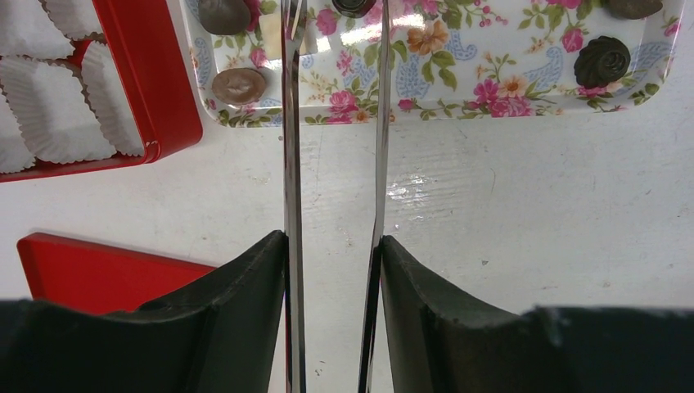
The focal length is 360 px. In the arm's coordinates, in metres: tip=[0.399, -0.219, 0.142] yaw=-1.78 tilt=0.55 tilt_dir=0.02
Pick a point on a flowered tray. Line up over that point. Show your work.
Flowered tray: at (485, 52)
Spot straight below the gripper: (364, 165)
Gap right in the picture ~ 0.078 m
Gap up in the picture ~ 0.079 m
Picture right, in the arm's axes = (cos(yaw), sin(yaw)) = (cos(-1.78), sin(-1.78)) = (-0.208, -0.978)
Picture up, in the arm's axes = (-sin(yaw), cos(yaw)) = (0.978, -0.208)
Move = gap right * picture right + gap up * picture up = 0.078 * (-0.208, -0.978) + 0.079 * (0.978, -0.208) = (0.061, -0.093) m
Goal = tip + move = (0.399, -0.219) + (0.061, -0.093) = (0.460, -0.312) m
Distance to move = sqrt(0.061**2 + (-0.093)**2) = 0.111 m
Lined up to begin with (within 0.02 m)? 0.111 >= 0.02, so no
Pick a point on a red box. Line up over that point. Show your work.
Red box: at (136, 20)
Spot straight below the gripper: (364, 165)
Gap right in the picture ~ -0.137 m
Gap up in the picture ~ 0.098 m
Picture right, in the arm's axes = (cos(yaw), sin(yaw)) = (cos(-1.78), sin(-1.78)) = (-0.208, -0.978)
Picture up, in the arm's axes = (-sin(yaw), cos(yaw)) = (0.978, -0.208)
Move = gap right * picture right + gap up * picture up = -0.137 * (-0.208, -0.978) + 0.098 * (0.978, -0.208) = (0.124, 0.114) m
Goal = tip + move = (0.399, -0.219) + (0.124, 0.114) = (0.523, -0.105) m
Distance to move = sqrt(0.124**2 + 0.114**2) = 0.168 m
Lined up to begin with (within 0.02 m)? 0.168 >= 0.02, so no
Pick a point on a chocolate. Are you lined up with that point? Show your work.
Chocolate: at (601, 65)
Spot straight below the gripper: (364, 165)
Gap right in the picture ~ 0.140 m
Gap up in the picture ~ 0.071 m
Picture right, in the arm's axes = (cos(yaw), sin(yaw)) = (cos(-1.78), sin(-1.78)) = (-0.208, -0.978)
Picture up, in the arm's axes = (-sin(yaw), cos(yaw)) = (0.978, -0.208)
Move = gap right * picture right + gap up * picture up = 0.140 * (-0.208, -0.978) + 0.071 * (0.978, -0.208) = (0.040, -0.152) m
Goal = tip + move = (0.399, -0.219) + (0.040, -0.152) = (0.439, -0.371) m
Distance to move = sqrt(0.040**2 + (-0.152)**2) = 0.157 m
Lined up (within 0.02 m)? 0.157 >= 0.02, so no
